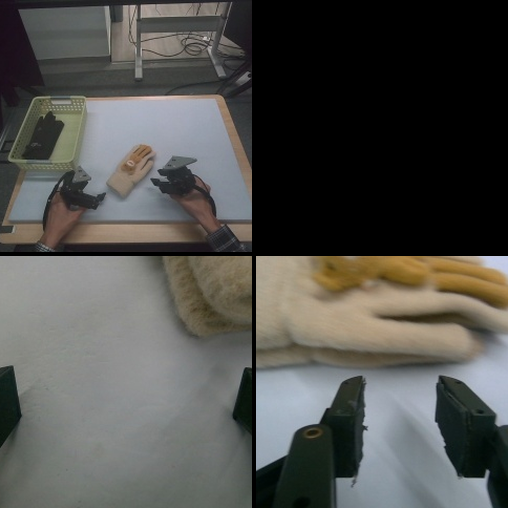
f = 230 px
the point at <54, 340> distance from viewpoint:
111 mm
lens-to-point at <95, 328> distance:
115 mm
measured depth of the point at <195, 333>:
109 mm
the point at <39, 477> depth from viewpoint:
85 mm
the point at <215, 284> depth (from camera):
86 mm
